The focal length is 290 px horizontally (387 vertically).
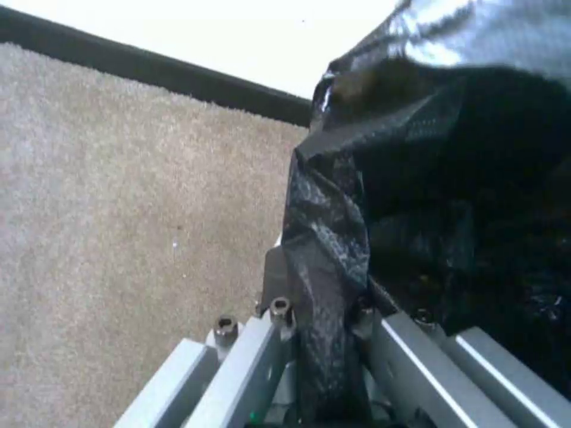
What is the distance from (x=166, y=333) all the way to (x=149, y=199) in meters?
0.158

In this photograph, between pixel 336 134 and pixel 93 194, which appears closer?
pixel 336 134

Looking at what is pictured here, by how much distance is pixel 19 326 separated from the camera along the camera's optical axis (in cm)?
35.1

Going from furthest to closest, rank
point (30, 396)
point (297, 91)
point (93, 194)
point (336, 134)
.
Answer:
point (297, 91), point (93, 194), point (30, 396), point (336, 134)

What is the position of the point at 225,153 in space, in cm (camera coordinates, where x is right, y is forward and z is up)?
(-10.5, 51.5, 8.5)

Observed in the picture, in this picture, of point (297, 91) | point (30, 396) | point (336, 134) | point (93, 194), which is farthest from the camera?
point (297, 91)

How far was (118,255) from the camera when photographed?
0.411 m

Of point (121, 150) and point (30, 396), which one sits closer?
point (30, 396)

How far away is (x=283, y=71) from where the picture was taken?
1.626 feet

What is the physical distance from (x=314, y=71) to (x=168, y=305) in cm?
36.2

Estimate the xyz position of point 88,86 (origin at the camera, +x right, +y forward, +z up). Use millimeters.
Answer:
(-327, 479, 164)

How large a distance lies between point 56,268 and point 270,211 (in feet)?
1.020

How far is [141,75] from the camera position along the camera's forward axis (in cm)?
50.0

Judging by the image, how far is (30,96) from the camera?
44.7 centimetres

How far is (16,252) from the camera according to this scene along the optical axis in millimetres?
376

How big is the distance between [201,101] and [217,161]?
0.327 ft

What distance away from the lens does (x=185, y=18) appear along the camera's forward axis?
0.431 metres

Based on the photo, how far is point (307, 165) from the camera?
0.382 feet

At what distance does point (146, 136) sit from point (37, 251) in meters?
0.195

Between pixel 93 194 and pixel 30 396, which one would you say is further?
pixel 93 194

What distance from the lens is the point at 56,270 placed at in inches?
15.06

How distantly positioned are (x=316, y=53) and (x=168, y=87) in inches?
10.51

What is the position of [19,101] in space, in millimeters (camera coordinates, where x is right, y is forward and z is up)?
(-408, 440, 133)
